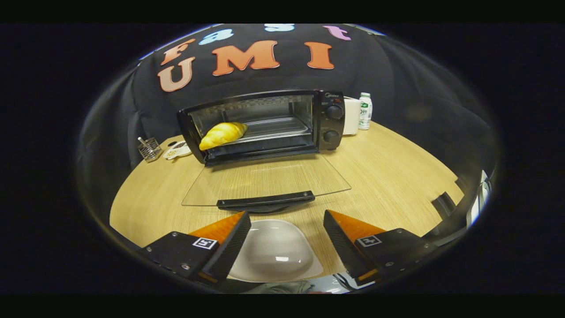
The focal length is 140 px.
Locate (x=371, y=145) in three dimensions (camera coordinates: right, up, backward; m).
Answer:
(0.303, 0.080, -0.441)

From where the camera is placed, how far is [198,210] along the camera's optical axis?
0.770 feet

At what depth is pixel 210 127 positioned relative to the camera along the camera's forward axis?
14.04 inches

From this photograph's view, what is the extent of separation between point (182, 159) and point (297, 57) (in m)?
0.844

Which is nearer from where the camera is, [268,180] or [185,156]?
[268,180]

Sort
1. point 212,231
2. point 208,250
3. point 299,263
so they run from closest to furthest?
1. point 208,250
2. point 212,231
3. point 299,263

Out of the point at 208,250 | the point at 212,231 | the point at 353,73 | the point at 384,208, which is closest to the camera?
the point at 208,250

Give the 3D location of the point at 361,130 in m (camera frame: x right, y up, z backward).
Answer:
(0.338, 0.175, -0.570)

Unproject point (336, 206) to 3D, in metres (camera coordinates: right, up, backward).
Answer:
(0.089, -0.084, -0.236)

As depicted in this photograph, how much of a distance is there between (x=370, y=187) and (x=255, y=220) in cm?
23.8

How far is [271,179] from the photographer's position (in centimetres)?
31.2

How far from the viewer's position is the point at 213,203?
0.831ft

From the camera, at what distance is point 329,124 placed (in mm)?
313

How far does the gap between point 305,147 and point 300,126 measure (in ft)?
0.246

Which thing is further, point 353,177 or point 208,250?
point 353,177

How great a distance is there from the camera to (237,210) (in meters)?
0.198

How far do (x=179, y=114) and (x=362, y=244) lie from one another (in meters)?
0.373

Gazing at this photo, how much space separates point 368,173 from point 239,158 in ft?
1.040

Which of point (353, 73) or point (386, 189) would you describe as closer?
point (386, 189)

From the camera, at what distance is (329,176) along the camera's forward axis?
308mm

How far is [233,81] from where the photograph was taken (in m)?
0.677

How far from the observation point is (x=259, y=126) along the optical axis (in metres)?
0.416

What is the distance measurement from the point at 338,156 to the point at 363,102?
1.078 ft
